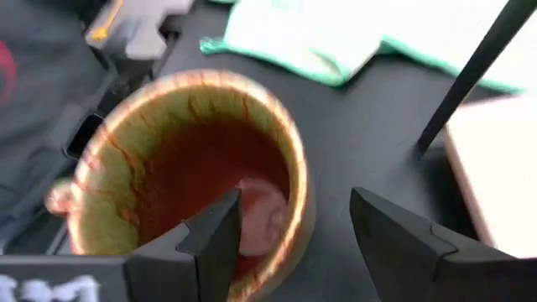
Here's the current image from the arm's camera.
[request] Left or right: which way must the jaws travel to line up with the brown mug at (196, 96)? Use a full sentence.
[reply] With respect to the fingers, the brown mug at (196, 96) is located on the left.
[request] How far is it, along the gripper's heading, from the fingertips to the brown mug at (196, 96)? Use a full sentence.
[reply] Moving straight along its axis, the tool tip reaches the level of the brown mug at (196, 96) after 35 millimeters.
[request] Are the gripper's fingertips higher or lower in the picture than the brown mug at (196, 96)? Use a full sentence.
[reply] The gripper's fingertips are lower in the picture.
